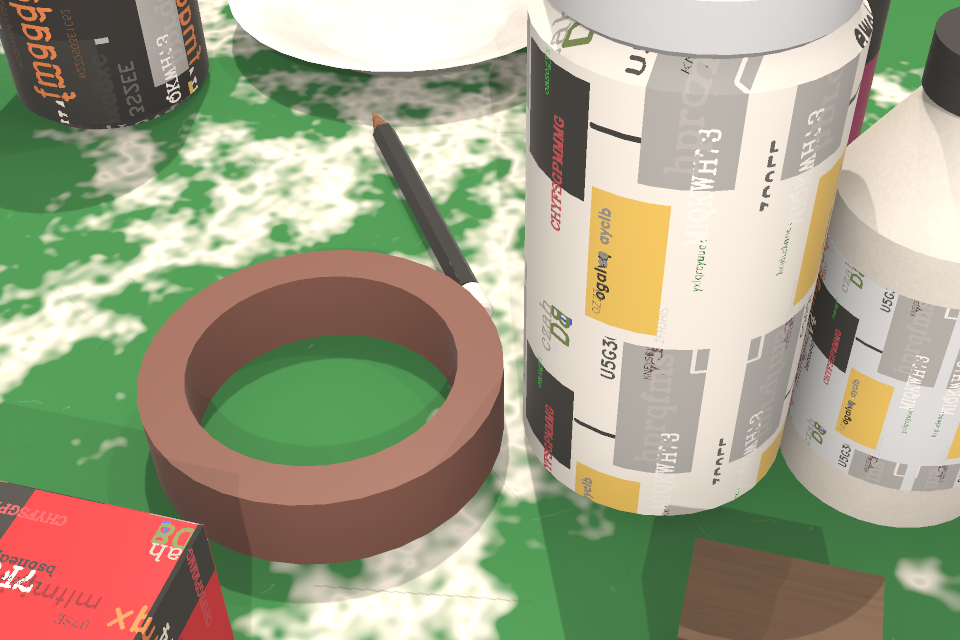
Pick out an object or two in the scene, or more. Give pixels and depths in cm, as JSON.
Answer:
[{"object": "pencil", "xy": [426, 211], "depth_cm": 41.3}]

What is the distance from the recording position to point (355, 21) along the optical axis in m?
0.53

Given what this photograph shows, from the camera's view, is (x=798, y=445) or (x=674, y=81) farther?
(x=798, y=445)

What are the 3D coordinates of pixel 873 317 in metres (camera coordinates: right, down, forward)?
(0.092, -0.001, 0.281)

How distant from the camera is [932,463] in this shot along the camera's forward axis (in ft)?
0.99

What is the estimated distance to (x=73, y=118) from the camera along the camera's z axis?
46.1 cm

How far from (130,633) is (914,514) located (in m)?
0.20

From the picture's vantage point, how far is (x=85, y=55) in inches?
17.42

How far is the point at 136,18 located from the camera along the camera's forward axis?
442mm

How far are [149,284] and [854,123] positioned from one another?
22.8cm

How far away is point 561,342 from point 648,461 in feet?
0.13

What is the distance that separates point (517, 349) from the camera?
373 millimetres

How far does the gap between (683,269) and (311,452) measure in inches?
5.23

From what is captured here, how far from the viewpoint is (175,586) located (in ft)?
0.76

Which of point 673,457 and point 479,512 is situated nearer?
point 673,457

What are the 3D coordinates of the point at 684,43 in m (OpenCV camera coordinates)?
(0.039, -0.053, 0.228)

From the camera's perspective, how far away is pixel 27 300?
0.39m

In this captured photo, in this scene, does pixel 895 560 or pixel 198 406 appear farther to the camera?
pixel 198 406
